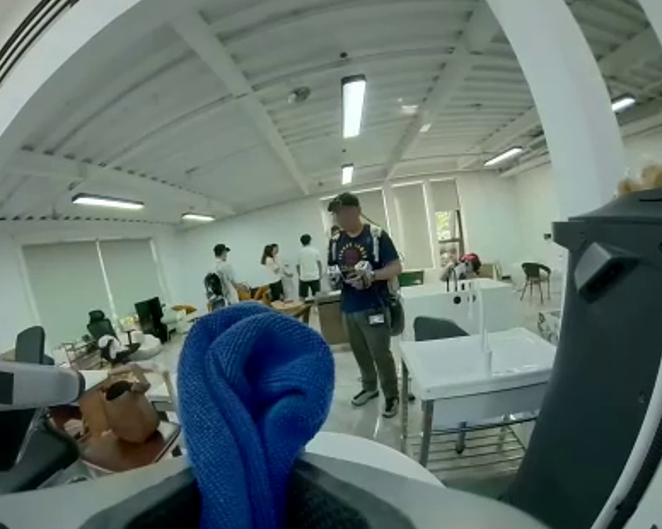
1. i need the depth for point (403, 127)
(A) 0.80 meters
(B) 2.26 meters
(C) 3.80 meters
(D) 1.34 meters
(C)
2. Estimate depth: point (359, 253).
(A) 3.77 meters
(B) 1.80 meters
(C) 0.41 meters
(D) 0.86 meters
(B)
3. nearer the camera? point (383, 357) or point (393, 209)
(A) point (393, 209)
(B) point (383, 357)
(B)
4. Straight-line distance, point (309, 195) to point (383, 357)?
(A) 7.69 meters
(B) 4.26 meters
(B)
